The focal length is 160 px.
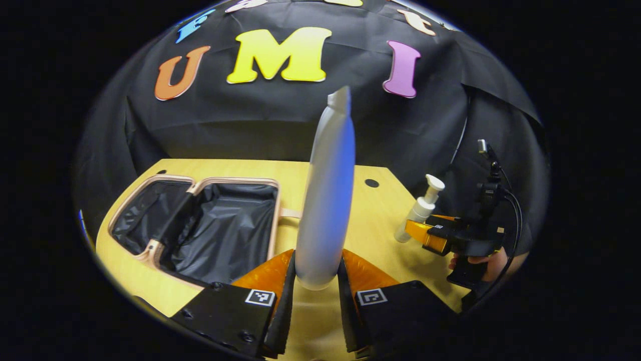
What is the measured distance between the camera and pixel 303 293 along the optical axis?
200 mm

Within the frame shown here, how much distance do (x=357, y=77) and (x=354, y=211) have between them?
482 mm

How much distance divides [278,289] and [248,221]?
0.268m

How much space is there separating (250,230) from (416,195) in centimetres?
78.1

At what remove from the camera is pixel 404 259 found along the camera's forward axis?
0.274m

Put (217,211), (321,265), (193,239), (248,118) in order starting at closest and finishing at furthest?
(321,265), (193,239), (217,211), (248,118)

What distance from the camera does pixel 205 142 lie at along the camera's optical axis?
0.496 meters

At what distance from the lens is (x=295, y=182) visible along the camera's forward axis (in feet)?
1.604

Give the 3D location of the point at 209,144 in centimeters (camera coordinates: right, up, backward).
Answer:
(-43.8, 17.0, -50.4)

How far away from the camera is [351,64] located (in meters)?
0.380

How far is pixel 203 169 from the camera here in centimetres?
48.4

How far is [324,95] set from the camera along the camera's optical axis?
0.445m

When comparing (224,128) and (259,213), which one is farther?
(224,128)

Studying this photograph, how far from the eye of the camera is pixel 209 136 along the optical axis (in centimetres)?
48.4

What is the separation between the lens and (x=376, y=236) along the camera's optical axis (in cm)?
33.1

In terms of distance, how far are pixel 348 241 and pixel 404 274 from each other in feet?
0.496

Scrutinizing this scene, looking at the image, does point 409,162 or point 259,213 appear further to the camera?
point 409,162

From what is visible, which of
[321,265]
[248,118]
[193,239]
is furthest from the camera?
[248,118]

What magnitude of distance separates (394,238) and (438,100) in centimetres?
65.2

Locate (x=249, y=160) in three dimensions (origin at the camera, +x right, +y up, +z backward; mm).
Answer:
(-275, 98, -573)

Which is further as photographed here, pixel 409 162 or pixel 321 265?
pixel 409 162

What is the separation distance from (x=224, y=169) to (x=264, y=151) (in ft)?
0.562

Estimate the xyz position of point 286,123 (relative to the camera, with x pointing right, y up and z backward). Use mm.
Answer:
(-112, 227, -496)
